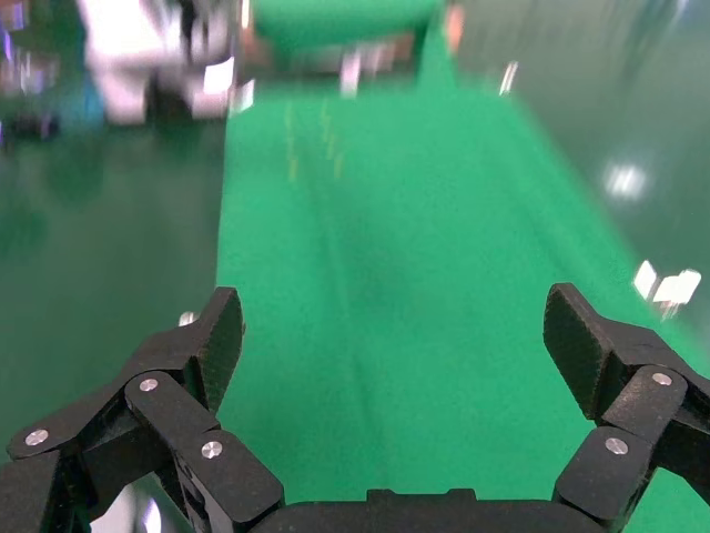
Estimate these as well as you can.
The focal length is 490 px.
[request] Could you figure out which of the spot at pixel column 371, row 400 and the spot at pixel column 395, row 134 is farther away?
[reply] The spot at pixel column 395, row 134 is the more distant one.
[request] How much more distant from the viewpoint is the spot at pixel column 323, row 126 than the spot at pixel column 250, row 197?
[reply] I'd say 13.5 centimeters.
[request] Find the real distance, not the image one, between the spot at pixel column 395, row 134 and the spot at pixel column 629, row 235.
[reply] roughly 40.9 centimeters
